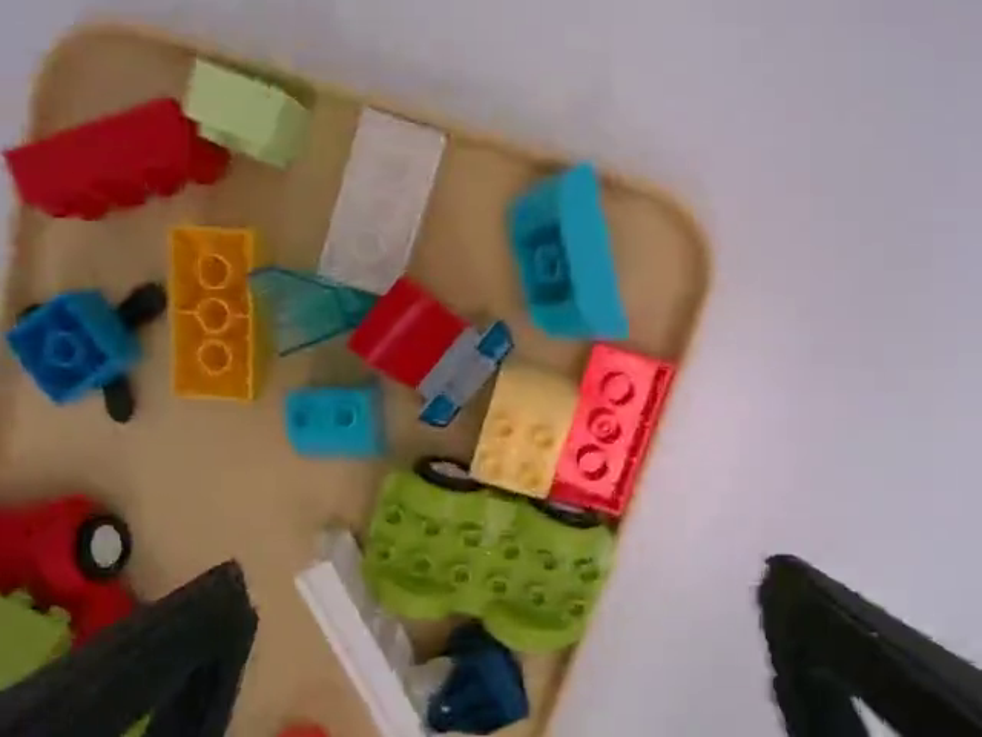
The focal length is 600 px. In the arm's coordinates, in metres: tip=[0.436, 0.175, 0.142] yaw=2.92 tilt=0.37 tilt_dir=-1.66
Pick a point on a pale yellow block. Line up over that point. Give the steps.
Pale yellow block: at (525, 432)
Spot straight below the gripper: (525, 427)
Gap right in the image ≈ 0.000 m
Gap up in the image ≈ -0.002 m
Image right, in the arm's axes = (cos(yaw), sin(yaw)) = (cos(2.92), sin(2.92)) = (-0.976, 0.220)
Image up, in the arm's axes = (-sin(yaw), cos(yaw)) = (-0.220, -0.976)
Move = gap right × image right + gap up × image up = 0.000 × (-0.976, 0.220) + (-0.002) × (-0.220, -0.976) = (0.000, 0.002) m
Goal = tip + move = (0.436, 0.175) + (0.000, 0.002) = (0.436, 0.177) m
Distance to move = √(0.000² + 0.002²) = 0.002 m
Lined up before moving (within 0.02 m)? 0.002 < 0.02, so yes
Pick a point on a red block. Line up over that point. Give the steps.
Red block: at (612, 429)
Spot straight below the gripper: (525, 427)
Gap right in the image ≈ 0.035 m
Gap up in the image ≈ -0.002 m
Image right, in the arm's axes = (cos(yaw), sin(yaw)) = (cos(2.92), sin(2.92)) = (-0.976, 0.220)
Image up, in the arm's axes = (-sin(yaw), cos(yaw)) = (-0.220, -0.976)
Move = gap right × image right + gap up × image up = 0.035 × (-0.976, 0.220) + (-0.002) × (-0.220, -0.976) = (-0.034, 0.010) m
Goal = tip + move = (0.436, 0.175) + (-0.034, 0.010) = (0.402, 0.185) m
Distance to move = √((-0.034)² + 0.010²) = 0.035 m
Lined up before moving (within 0.02 m)? 0.035 ≥ 0.02, so no
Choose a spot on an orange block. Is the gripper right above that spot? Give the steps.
Orange block: at (212, 315)
Spot straight below the gripper: (525, 427)
Gap right in the image ≈ -0.120 m
Gap up in the image ≈ 0.046 m
Image right, in the arm's axes = (cos(yaw), sin(yaw)) = (cos(2.92), sin(2.92)) = (-0.976, 0.220)
Image up, in the arm's axes = (-sin(yaw), cos(yaw)) = (-0.220, -0.976)
Move = gap right × image right + gap up × image up = -0.120 × (-0.976, 0.220) + 0.046 × (-0.220, -0.976) = (0.107, -0.071) m
Goal = tip + move = (0.436, 0.175) + (0.107, -0.071) = (0.543, 0.104) m
Distance to move = √(0.107² + (-0.071)²) = 0.128 m
Lined up (within 0.02 m)? 0.128 ≥ 0.02, so no
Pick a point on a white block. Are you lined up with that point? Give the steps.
White block: at (381, 201)
Spot straight below the gripper: (525, 427)
Gap right in the image ≈ -0.054 m
Gap up in the image ≈ 0.088 m
Image right, in the arm's axes = (cos(yaw), sin(yaw)) = (cos(2.92), sin(2.92)) = (-0.976, 0.220)
Image up, in the arm's axes = (-sin(yaw), cos(yaw)) = (-0.220, -0.976)
Move = gap right × image right + gap up × image up = -0.054 × (-0.976, 0.220) + 0.088 × (-0.220, -0.976) = (0.033, -0.098) m
Goal = tip + move = (0.436, 0.175) + (0.033, -0.098) = (0.469, 0.077) m
Distance to move = √(0.033² + (-0.098)²) = 0.103 m
Lined up (within 0.02 m)? 0.103 ≥ 0.02, so no
